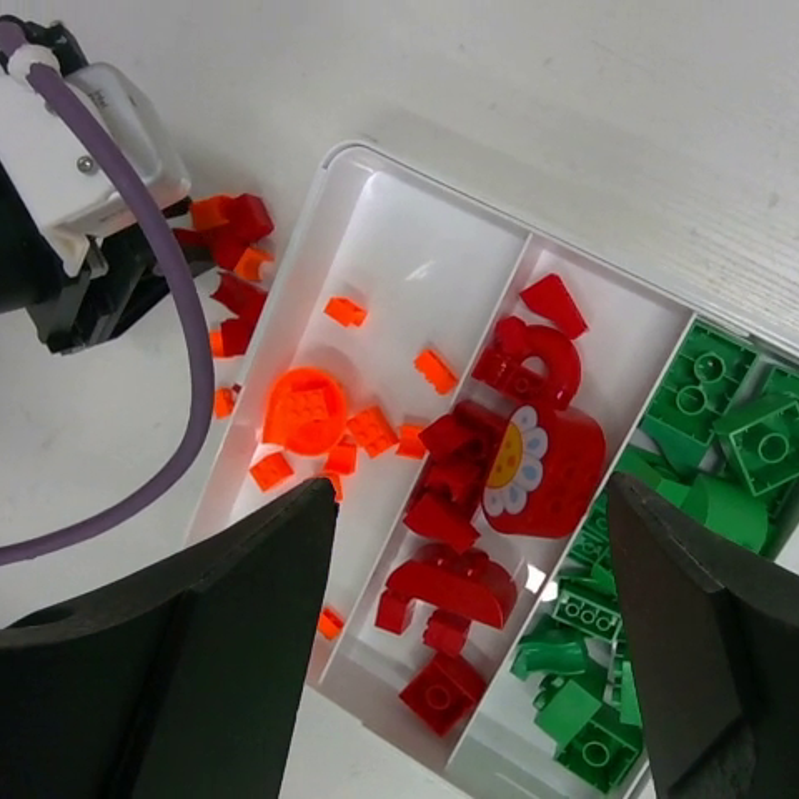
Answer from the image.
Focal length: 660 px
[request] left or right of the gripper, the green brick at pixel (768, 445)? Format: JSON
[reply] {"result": "right"}
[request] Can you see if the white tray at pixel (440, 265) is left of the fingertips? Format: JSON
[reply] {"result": true}
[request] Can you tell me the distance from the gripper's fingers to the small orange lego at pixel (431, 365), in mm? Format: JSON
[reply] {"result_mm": 195}
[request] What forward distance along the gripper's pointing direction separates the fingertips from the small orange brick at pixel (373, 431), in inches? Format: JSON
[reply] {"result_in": 5.1}
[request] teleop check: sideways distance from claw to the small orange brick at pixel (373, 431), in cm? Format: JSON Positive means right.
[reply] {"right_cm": -5.6}
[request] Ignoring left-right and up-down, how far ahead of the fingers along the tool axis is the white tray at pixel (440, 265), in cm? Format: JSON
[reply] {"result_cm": 19.1}
